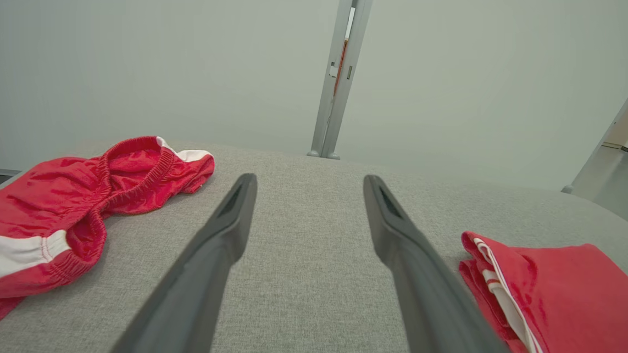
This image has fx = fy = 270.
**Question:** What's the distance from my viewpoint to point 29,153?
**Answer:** 69.9 cm.

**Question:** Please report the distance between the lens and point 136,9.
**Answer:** 58.2 cm.

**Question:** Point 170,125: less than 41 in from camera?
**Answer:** Yes.

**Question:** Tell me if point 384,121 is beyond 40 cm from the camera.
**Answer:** Yes.

